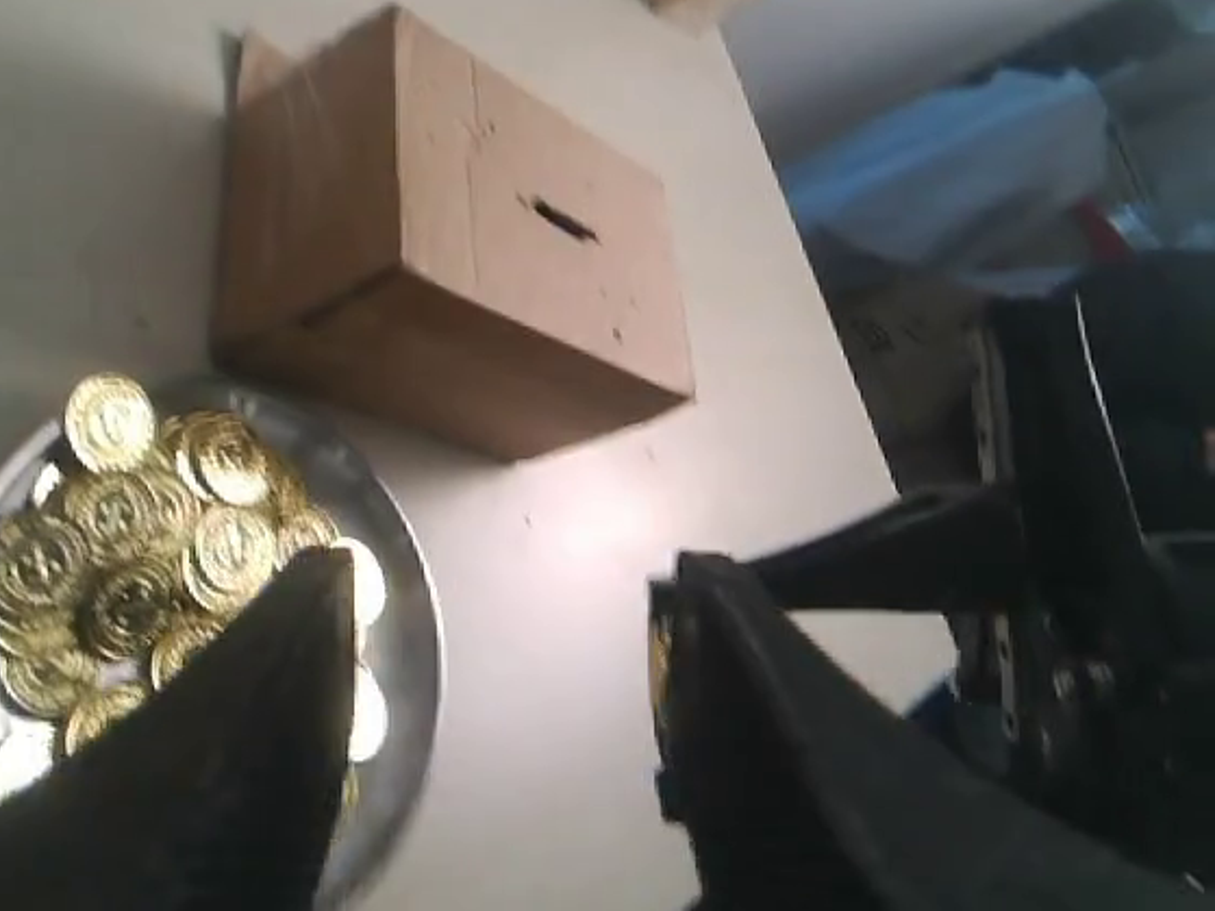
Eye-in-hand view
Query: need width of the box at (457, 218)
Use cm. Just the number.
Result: 15.8
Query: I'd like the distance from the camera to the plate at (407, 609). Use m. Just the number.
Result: 0.441
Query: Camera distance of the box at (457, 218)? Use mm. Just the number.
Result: 402
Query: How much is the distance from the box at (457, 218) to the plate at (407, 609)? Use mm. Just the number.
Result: 163
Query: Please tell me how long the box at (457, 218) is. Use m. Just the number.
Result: 0.222
